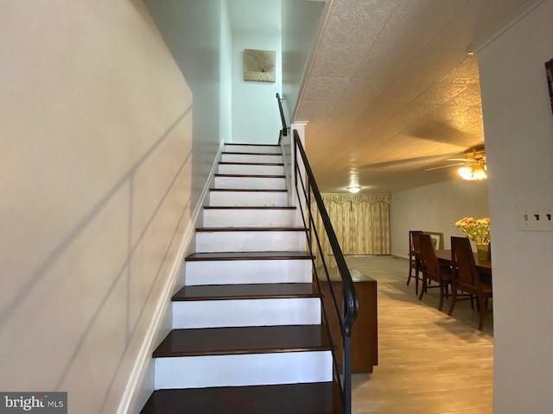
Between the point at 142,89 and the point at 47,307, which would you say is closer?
the point at 47,307

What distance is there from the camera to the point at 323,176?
5438mm

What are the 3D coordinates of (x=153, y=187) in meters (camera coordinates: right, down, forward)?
(-0.62, -0.10, 1.30)

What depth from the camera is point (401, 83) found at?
1.74m

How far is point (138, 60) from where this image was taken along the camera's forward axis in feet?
3.71

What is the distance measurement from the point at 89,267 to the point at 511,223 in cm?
175

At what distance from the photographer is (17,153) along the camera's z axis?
0.58m

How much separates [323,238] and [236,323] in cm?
119

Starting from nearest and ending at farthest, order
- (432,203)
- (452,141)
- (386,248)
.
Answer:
(452,141) < (432,203) < (386,248)

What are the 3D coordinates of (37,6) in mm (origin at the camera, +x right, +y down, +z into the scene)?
(-569, -478, 618)

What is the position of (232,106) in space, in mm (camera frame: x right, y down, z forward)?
(-848, -1918, 4941)

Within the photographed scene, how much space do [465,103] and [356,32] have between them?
4.59 ft

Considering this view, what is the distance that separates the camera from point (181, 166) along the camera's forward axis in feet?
5.81

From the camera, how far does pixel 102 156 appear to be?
88 centimetres

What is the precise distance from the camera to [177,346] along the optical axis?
1.31m

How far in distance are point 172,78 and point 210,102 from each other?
1.28 m

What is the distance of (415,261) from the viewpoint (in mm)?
4992

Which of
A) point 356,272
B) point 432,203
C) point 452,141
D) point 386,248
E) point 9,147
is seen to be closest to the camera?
point 9,147

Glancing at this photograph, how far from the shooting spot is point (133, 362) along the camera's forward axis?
1.09 m

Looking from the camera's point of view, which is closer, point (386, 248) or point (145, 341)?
point (145, 341)

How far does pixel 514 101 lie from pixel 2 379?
2006 mm

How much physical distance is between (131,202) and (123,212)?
3.1 inches

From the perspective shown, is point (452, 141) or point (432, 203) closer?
point (452, 141)
